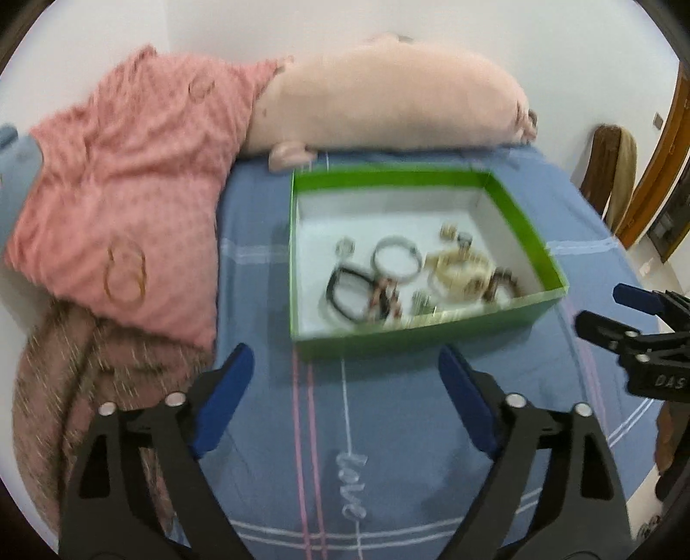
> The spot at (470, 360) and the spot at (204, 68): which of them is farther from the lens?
The spot at (204, 68).
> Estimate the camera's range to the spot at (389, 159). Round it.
Estimated at 17 inches.
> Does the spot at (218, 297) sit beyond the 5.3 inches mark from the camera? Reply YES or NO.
YES
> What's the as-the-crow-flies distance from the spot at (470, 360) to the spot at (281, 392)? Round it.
Straight line: 7 inches.
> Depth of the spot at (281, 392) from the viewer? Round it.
Maybe 9 inches.
